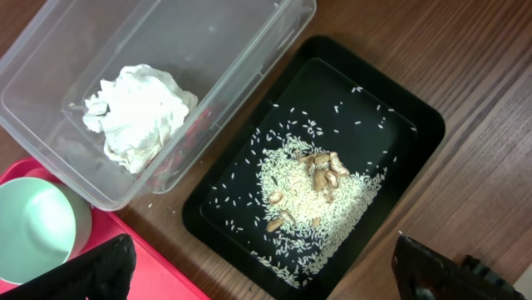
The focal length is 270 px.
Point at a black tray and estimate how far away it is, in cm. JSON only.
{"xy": [326, 71], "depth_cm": 33.7}
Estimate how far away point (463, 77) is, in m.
0.330
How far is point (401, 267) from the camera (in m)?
0.090
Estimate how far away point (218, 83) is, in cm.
24.3
